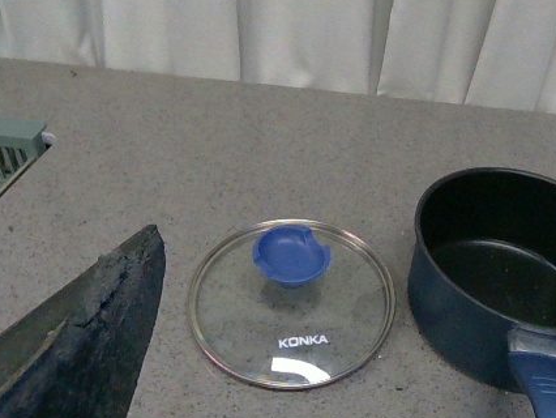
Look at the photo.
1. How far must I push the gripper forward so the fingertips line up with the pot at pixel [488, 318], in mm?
150 mm
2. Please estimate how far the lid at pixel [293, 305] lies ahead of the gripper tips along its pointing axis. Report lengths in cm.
22.2 cm
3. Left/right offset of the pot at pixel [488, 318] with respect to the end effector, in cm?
Right by 9.0 cm
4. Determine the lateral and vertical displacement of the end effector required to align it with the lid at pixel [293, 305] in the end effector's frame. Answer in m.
Left by 0.039 m, down by 0.252 m
